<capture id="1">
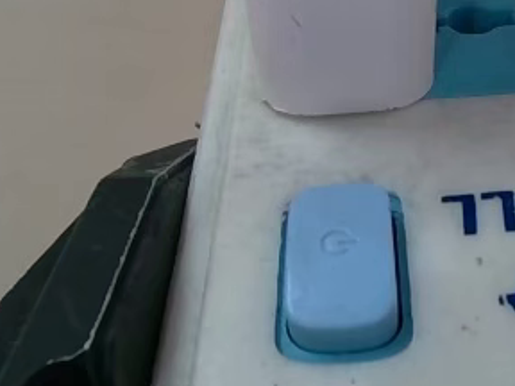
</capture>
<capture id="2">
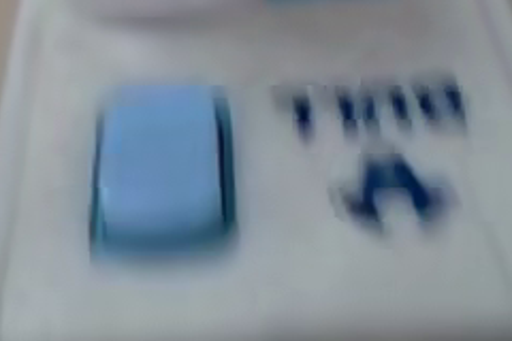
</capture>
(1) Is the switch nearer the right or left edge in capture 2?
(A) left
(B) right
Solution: A
